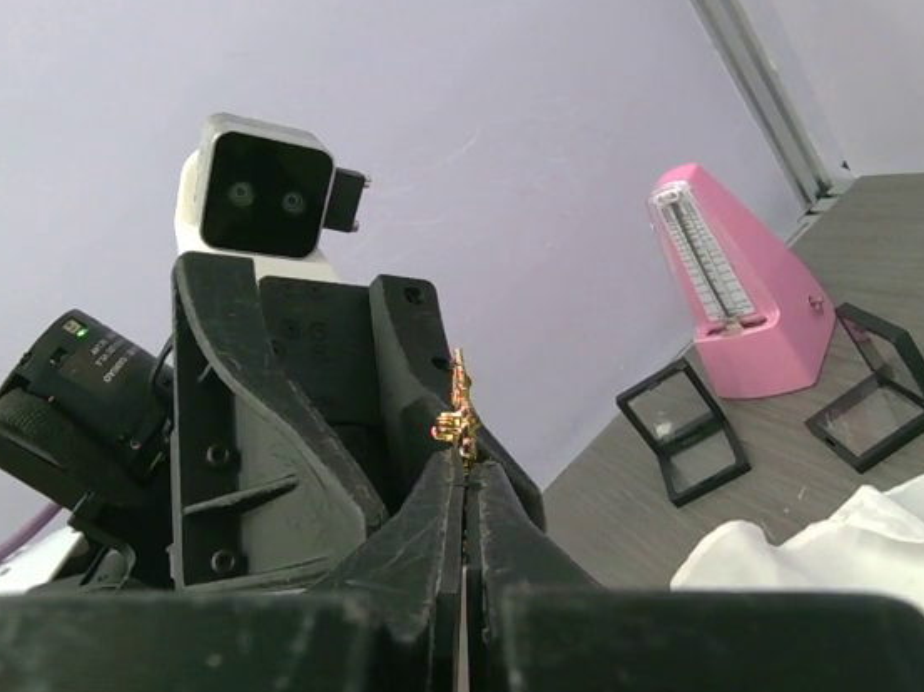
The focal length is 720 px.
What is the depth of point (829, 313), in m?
0.632
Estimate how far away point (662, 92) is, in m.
0.769
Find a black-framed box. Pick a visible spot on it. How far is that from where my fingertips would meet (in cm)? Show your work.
Where the fingertips would meet: at (465, 480), depth ~ 14.9 cm
Black-framed box: at (675, 413), depth ~ 67.7 cm
Forward = object depth - fingertip depth = 67.7 - 14.9 = 52.8 cm
Right of the fingertips ~ 18.6 cm
Down from the fingertips ~ -0.3 cm
Straight-line distance = sqrt(forward**2 + right**2 + down**2) = sqrt(52.8**2 + 18.6**2 + (-0.3)**2) = 56.0 cm
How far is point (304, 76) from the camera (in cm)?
64.2
